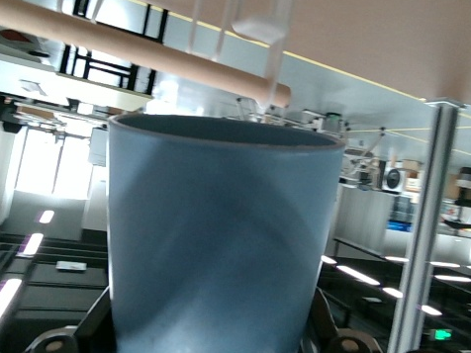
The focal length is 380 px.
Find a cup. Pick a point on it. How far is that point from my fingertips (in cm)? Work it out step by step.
Where the fingertips would meet: at (214, 300), depth ≈ 16.4 cm
Cup: at (216, 240), depth ≈ 9.1 cm
Forward = object depth − fingertip depth = 9.1 − 16.4 = -7.3 cm
Right of the fingertips ≈ 0.5 cm
Down from the fingertips ≈ -4.2 cm
Straight-line distance = √(forward² + right² + down²) = √((-7.3)² + 0.5² + (-4.2)²) = 8.4 cm
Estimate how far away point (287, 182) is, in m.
0.090
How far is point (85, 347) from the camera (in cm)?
11.7
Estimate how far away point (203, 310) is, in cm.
9.6
